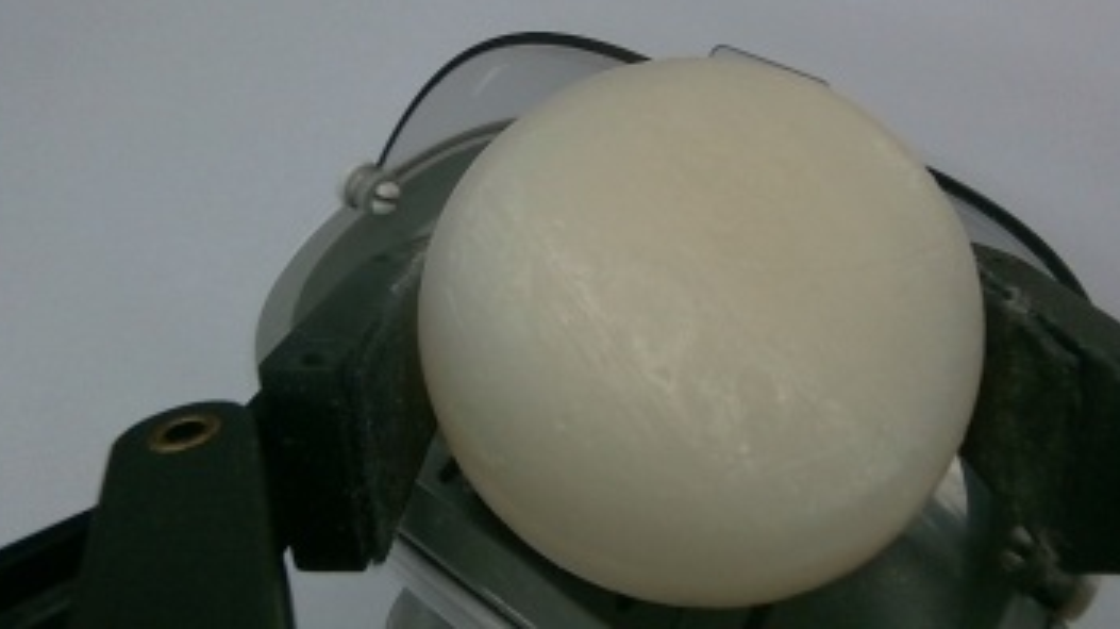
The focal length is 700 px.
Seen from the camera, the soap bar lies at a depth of 2.8 in.
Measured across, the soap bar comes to 2.4 in.
